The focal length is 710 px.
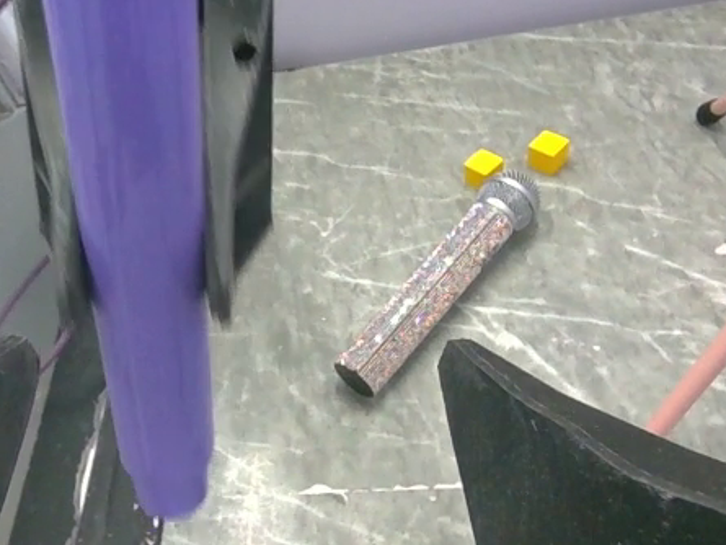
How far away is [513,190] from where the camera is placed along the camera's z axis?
1.965 feet

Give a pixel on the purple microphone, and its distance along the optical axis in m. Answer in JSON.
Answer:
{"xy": [126, 203], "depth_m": 0.163}

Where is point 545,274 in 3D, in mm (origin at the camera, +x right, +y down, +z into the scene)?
(144, 2, 599)

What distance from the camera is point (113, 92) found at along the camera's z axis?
14.9 cm

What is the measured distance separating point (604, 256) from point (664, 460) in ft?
1.767

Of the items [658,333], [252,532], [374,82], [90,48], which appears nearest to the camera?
[90,48]

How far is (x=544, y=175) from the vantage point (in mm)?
668

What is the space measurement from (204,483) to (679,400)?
13.24 inches

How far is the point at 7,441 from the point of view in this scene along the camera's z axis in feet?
0.416

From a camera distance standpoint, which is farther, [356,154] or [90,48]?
[356,154]

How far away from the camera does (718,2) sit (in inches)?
30.99

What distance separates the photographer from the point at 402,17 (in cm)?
82.3

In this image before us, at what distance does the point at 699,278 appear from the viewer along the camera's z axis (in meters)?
0.581

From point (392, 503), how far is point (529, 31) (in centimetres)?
54.5

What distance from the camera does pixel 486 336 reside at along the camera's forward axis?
0.569m

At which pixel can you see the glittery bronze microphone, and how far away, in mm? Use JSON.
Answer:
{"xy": [438, 299], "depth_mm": 560}

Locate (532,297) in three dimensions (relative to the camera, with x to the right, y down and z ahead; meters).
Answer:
(0.131, 0.020, 0.587)

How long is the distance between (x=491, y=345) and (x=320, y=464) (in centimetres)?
16.0

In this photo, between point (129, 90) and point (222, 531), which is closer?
point (129, 90)
